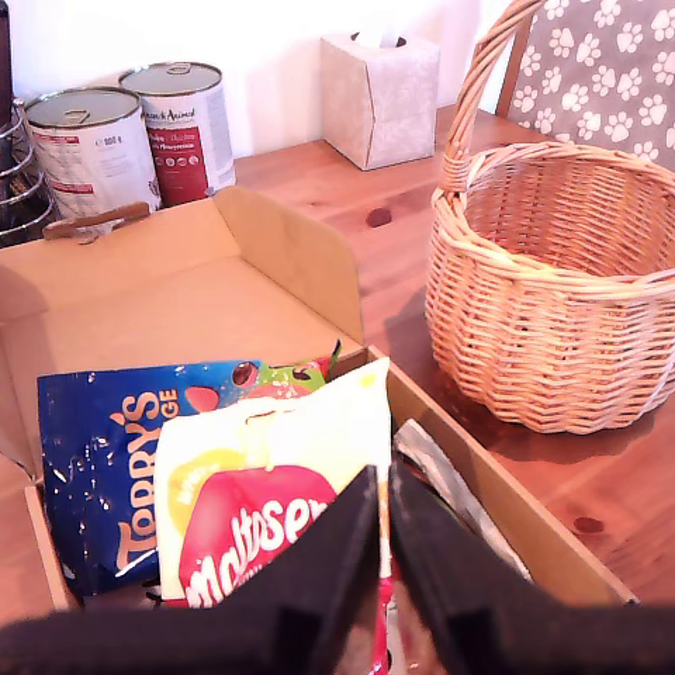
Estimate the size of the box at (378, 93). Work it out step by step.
Physical size ≈ 12.5 cm
Endpoints: (375, 168), (380, 49)
Apparent size = sqrt((380 - 375)^2 + (168 - 49)^2) = 119 px
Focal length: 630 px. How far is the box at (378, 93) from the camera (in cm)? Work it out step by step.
Distance from the camera = focal length * physical size / apparent size = 630 * 12.5 / 119 = 66.2 cm
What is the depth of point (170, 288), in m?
0.486
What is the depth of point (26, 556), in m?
0.348
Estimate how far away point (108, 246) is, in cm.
50.1
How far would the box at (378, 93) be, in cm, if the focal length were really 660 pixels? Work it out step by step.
Distance from the camera = focal length * physical size / apparent size = 660 * 12.5 / 119 = 69.3 cm
